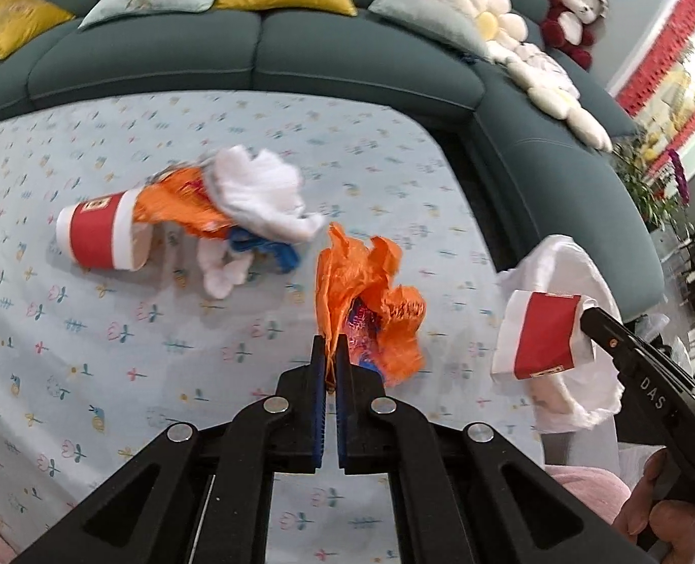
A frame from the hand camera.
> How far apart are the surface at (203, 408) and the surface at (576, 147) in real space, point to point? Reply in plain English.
The direct distance between the surface at (203, 408) and the surface at (576, 147) works out to 111.0 centimeters.
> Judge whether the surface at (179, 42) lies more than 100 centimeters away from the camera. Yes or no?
no
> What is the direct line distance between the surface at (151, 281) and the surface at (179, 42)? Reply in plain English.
The direct distance between the surface at (151, 281) and the surface at (179, 42) works out to 70.5 centimeters.
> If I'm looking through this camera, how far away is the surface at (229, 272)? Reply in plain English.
By my estimate, the surface at (229, 272) is 23.1 centimeters from the camera.
